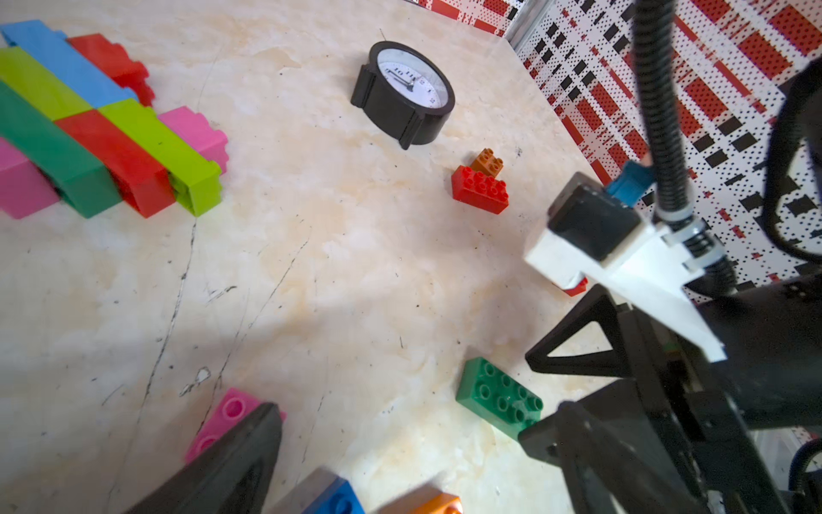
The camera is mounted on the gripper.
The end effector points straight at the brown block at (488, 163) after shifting 0.09 m right and 0.02 m up.
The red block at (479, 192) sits 0.26 m from the gripper's fingertips.
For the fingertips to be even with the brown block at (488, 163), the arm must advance 0.29 m.
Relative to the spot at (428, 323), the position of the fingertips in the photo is lower.
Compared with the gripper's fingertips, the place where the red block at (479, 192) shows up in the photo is higher.
